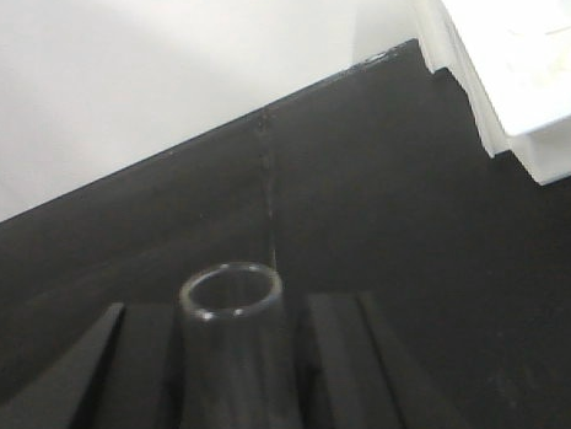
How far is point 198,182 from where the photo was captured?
22.16 inches

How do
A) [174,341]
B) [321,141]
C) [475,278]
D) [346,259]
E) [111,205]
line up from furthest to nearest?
[111,205], [321,141], [346,259], [475,278], [174,341]

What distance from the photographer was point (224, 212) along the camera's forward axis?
1.638ft

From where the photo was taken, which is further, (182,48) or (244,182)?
(182,48)

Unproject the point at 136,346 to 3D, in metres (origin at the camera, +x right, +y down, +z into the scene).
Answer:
(-0.025, 0.023, 0.103)

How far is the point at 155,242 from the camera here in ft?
1.673

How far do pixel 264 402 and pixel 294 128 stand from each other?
0.472 meters

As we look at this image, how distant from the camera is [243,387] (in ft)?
0.331

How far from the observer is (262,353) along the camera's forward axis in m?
0.101

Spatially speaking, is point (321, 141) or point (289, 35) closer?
point (321, 141)

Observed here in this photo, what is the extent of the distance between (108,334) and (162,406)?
19 mm

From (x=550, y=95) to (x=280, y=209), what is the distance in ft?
0.704

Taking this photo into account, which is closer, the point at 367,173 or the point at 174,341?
the point at 174,341

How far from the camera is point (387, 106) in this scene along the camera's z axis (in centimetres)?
51.7

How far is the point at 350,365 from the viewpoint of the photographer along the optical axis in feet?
0.318

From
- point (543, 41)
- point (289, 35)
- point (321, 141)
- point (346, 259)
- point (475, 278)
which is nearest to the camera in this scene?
point (475, 278)

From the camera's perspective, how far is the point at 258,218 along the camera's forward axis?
47.0 cm

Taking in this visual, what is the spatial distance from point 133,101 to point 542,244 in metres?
0.406

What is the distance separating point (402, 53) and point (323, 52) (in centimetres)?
7.5

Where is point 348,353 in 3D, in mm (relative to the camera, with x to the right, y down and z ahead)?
(10, 22, 100)

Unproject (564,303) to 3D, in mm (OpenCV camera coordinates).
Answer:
(129, 41, 298)

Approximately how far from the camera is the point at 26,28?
54.6 cm

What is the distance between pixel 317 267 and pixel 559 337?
5.87 inches
